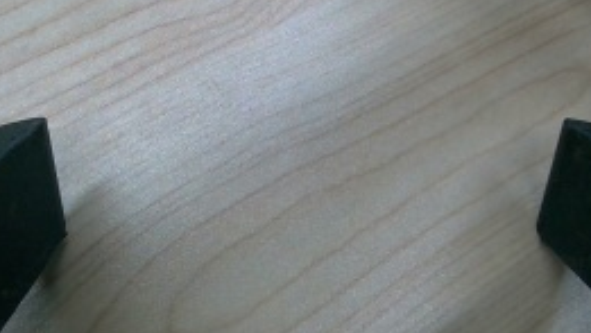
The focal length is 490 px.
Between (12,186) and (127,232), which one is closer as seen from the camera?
(12,186)

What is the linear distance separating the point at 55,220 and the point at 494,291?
3.31 inches

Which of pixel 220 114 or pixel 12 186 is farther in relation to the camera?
pixel 220 114

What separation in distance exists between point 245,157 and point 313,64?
0.089ft

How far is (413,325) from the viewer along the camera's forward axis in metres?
0.10

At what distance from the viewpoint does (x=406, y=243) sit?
0.10 metres

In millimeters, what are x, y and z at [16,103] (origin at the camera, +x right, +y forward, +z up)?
(-59, 101, 14)

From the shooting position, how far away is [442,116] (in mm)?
111

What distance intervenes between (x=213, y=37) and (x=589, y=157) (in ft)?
0.25

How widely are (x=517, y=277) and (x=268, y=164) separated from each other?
55mm

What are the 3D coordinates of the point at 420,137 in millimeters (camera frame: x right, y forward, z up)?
(27, 109, 7)

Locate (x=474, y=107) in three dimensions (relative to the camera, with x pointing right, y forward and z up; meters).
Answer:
(0.040, 0.112, 0.013)

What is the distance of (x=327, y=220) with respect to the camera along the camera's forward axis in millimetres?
101

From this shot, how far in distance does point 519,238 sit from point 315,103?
0.168 feet

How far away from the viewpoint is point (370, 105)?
110mm

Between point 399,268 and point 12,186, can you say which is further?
point 399,268

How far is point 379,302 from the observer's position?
0.10m

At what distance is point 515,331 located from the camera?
3.87 inches

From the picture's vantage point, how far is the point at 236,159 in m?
0.10

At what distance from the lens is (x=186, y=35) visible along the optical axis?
0.361ft

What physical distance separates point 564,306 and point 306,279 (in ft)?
0.17
